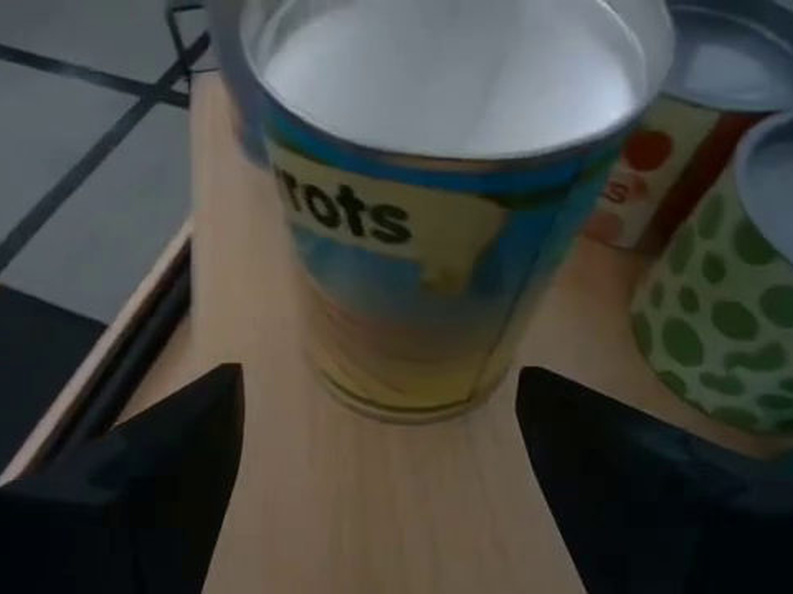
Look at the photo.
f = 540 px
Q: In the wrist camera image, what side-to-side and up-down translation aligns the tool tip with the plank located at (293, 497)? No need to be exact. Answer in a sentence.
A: Adjust 2 cm to the left and 4 cm down.
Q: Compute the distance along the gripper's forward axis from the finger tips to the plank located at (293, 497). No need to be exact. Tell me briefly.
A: Close to 2 cm.
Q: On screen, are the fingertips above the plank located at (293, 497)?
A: Yes.
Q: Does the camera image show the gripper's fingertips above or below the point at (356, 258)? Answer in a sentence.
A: In the camera image, the gripper's fingertips are below the point at (356, 258).
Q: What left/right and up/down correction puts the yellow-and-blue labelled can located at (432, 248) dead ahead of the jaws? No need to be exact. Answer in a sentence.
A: Jog 0 cm to the right and 3 cm up.
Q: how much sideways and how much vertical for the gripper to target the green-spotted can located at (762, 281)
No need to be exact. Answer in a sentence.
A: The offset is 8 cm to the right and 2 cm up.
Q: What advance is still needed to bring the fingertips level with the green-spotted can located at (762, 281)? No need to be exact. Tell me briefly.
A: Still 1 cm.
